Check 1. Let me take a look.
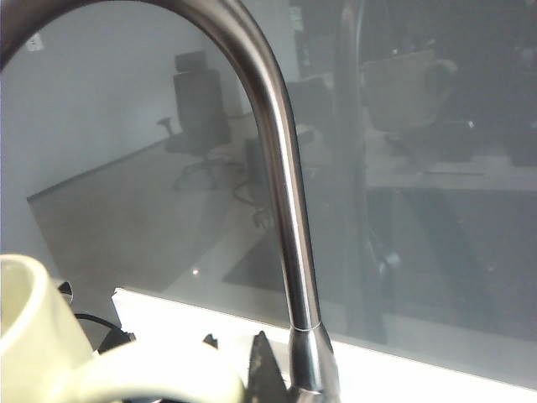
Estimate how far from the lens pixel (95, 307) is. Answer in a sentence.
The distance between the camera and pixel (95, 307) comes out to 613 mm.
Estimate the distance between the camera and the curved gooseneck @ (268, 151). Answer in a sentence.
The picture puts the curved gooseneck @ (268, 151) at a depth of 240 mm.
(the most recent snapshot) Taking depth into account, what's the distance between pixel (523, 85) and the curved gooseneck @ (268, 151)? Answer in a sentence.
Between pixel (523, 85) and the curved gooseneck @ (268, 151), the distance is 161 mm.
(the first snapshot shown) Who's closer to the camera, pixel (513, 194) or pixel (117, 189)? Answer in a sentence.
The nearer to the camera, of pixel (513, 194) and pixel (117, 189), is pixel (513, 194).
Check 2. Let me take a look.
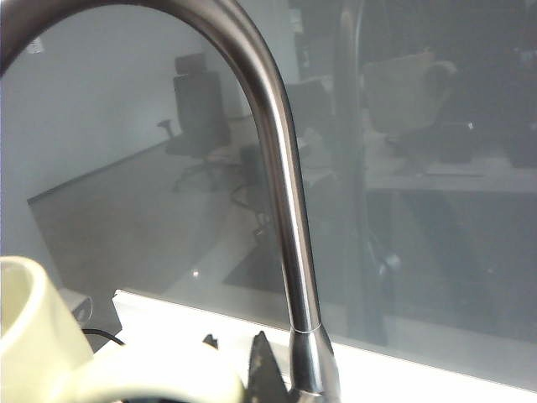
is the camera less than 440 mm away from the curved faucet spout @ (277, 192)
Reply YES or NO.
YES
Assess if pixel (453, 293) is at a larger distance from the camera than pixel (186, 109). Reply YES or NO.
NO
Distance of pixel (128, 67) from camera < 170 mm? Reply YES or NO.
NO
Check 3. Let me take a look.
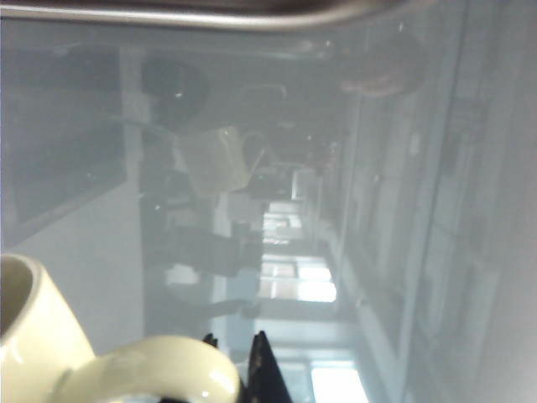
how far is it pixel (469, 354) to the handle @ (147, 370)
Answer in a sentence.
As the crow flies, pixel (469, 354) to the handle @ (147, 370) is 380 mm.
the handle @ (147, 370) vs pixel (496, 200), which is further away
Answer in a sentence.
Between pixel (496, 200) and the handle @ (147, 370), the one that lies farther from the camera is pixel (496, 200).
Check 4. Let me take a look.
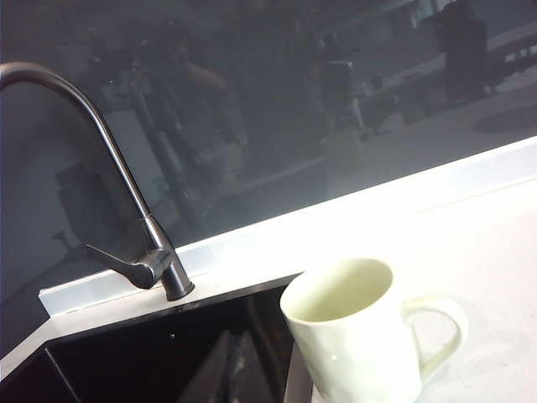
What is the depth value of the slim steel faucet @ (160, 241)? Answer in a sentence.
The range from the camera to the slim steel faucet @ (160, 241) is 611 mm.
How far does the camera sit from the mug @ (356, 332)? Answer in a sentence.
The depth of the mug @ (356, 332) is 246 mm.
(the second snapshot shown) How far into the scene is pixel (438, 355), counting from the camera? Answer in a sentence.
The distance between the lens and pixel (438, 355) is 346 mm.
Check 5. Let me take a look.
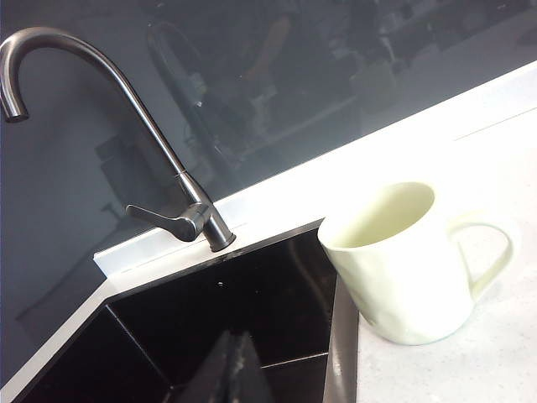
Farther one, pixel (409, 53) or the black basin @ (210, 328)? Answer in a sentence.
In this photo, of pixel (409, 53) and the black basin @ (210, 328), the more distant one is the black basin @ (210, 328).
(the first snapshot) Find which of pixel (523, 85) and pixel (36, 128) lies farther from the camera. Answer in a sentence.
Of pixel (523, 85) and pixel (36, 128), the one farther from the camera is pixel (36, 128).
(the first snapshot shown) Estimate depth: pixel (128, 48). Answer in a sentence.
The z-distance from the camera to pixel (128, 48) is 369 mm.
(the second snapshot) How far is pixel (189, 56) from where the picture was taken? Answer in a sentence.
From the lens, pixel (189, 56) is about 340 mm away.
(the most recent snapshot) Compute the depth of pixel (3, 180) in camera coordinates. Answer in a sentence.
Pixel (3, 180) lies at roughly 798 mm from the camera.
